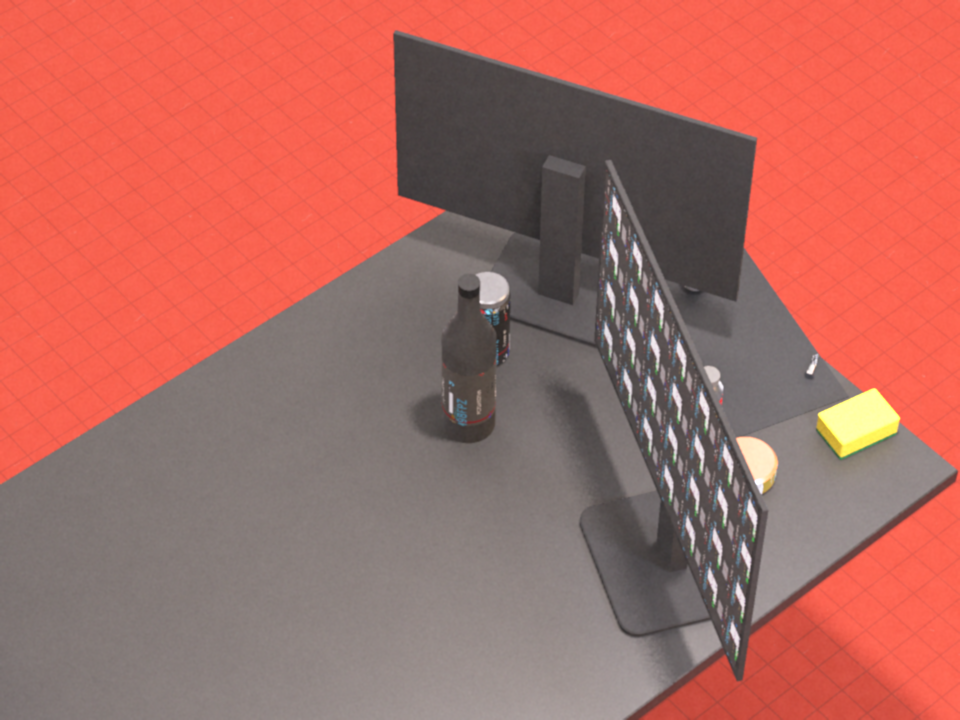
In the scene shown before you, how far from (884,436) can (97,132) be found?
2.012m

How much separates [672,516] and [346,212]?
1710mm

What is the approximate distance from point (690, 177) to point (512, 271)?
1.322 ft

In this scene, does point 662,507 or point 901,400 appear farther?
point 901,400

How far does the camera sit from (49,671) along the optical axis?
345.4 centimetres

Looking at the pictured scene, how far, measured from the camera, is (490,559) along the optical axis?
11.721 ft

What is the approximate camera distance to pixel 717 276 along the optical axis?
371.8cm

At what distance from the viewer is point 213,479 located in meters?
3.657

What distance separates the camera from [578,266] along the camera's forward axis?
3807mm

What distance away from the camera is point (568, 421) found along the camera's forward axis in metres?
3.727

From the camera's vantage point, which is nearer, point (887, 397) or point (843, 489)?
point (843, 489)

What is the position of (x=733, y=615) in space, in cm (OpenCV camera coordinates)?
(31.2, 31.5, 323.2)

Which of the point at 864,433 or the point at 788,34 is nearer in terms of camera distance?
the point at 864,433

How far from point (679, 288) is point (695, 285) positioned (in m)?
0.136

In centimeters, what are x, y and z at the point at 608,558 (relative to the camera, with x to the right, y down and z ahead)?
(17.5, 27.0, 356.3)

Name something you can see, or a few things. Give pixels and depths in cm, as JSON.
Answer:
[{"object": "monitor", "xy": [687, 455], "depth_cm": 328.2}]

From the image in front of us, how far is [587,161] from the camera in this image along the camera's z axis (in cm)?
365.2

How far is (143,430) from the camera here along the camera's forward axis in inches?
146.15
